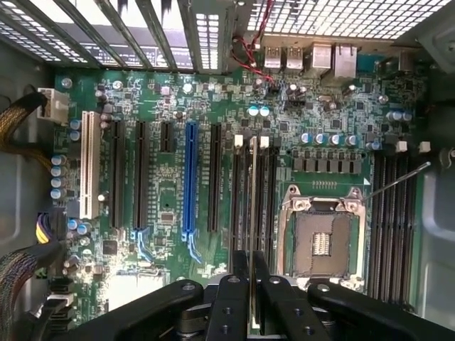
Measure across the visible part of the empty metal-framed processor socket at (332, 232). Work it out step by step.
Actual size ≈ 7.8 cm
Edge pixels: (278, 230), (364, 234)
Apparent size = √((364 - 278)² + (234 - 230)²) = 86 px
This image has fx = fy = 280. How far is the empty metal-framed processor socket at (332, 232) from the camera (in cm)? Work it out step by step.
Depth = focal length × actual size / apparent size = 280 × 7.8 / 86 = 25.4 cm
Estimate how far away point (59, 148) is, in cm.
23.3
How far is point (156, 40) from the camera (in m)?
0.176
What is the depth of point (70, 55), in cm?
20.5
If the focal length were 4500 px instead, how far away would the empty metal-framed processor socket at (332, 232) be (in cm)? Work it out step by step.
Depth = focal length × actual size / apparent size = 4500 × 7.8 / 86 = 408.1 cm
